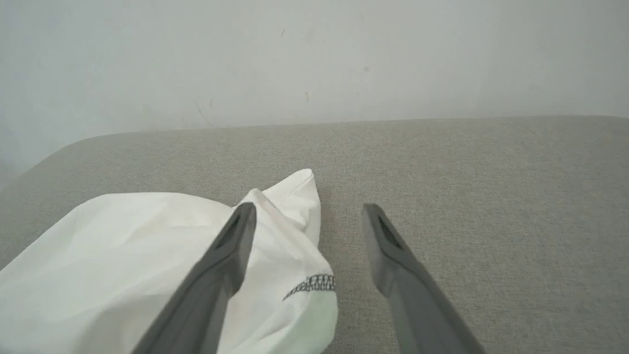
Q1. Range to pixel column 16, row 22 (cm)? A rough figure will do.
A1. 58 cm

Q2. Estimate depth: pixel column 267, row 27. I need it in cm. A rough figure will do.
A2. 53 cm

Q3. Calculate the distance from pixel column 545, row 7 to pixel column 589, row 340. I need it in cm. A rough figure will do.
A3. 51 cm

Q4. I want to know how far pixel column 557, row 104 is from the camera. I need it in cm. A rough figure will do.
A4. 54 cm

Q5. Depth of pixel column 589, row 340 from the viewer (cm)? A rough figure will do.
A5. 18 cm

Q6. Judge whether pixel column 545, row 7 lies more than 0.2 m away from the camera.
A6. yes

